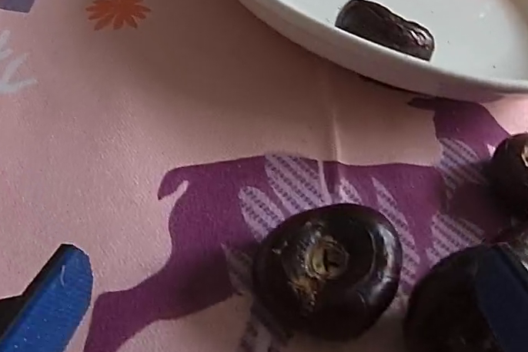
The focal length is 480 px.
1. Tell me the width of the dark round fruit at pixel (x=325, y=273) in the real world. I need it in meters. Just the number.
0.043
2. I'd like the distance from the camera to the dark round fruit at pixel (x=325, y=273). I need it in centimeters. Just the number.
13.1
